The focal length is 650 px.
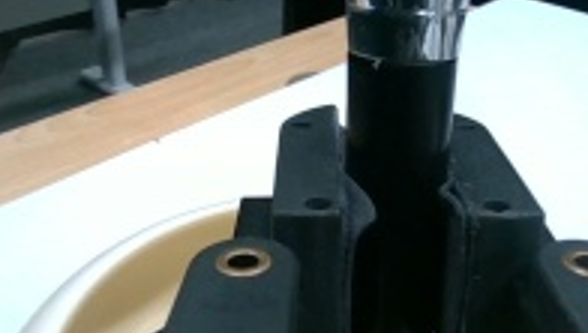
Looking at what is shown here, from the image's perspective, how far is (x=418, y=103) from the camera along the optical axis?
8.9 centimetres

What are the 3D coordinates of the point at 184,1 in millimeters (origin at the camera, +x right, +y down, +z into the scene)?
(-410, -624, 2531)

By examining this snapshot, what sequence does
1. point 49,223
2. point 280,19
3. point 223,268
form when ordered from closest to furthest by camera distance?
point 223,268, point 49,223, point 280,19

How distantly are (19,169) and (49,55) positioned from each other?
185.4 centimetres

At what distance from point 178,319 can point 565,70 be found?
1.464 ft

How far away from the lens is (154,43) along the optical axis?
7.133ft

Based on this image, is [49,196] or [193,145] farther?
[193,145]

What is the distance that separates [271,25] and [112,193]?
211.9 cm

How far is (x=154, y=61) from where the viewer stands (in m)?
2.044

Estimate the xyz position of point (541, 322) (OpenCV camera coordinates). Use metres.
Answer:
(0.029, 0.018, 0.073)

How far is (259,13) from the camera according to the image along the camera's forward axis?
2472mm

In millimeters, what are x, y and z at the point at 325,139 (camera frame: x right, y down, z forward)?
(5, -4, 105)

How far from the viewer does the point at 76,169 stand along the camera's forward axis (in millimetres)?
358

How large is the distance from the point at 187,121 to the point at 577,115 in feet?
0.794

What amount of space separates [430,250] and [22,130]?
1.168ft

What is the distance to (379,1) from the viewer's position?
0.281 feet

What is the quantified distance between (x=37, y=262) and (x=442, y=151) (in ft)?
0.719

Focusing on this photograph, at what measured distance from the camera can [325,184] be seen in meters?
0.090

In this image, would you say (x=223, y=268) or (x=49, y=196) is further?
(x=49, y=196)

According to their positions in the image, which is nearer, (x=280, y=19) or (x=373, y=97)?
(x=373, y=97)

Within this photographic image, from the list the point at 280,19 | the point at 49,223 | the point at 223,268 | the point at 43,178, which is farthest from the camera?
the point at 280,19

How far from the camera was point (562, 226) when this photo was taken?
29.6 cm

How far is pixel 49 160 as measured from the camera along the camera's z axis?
36.7 cm
